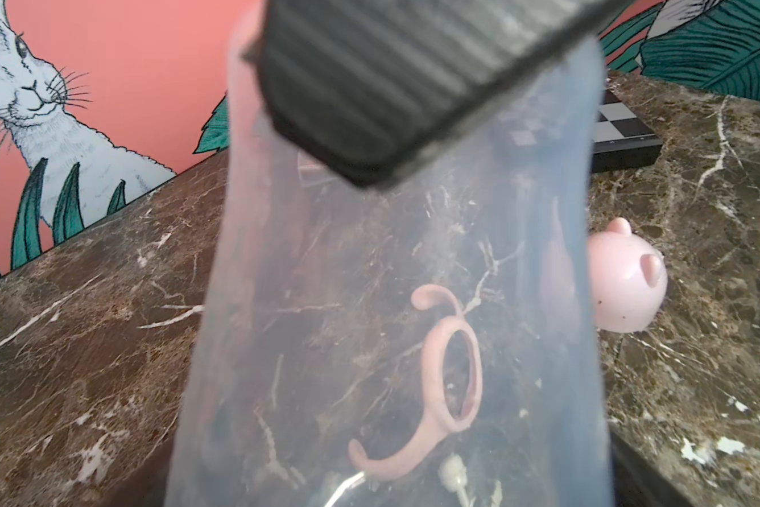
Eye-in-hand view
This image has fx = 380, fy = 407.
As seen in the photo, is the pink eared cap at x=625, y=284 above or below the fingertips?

The pink eared cap at x=625, y=284 appears above the fingertips in the photo.

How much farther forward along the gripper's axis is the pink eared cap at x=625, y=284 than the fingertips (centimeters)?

The approach-axis offset between the TCP and the pink eared cap at x=625, y=284 is 15.4 cm.

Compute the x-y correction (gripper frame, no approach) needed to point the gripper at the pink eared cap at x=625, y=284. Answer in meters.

The sideways and vertical offset from the gripper's axis to the pink eared cap at x=625, y=284 is 0.167 m right and 0.078 m down.

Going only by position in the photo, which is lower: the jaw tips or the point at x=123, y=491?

The point at x=123, y=491 is lower in the photo.

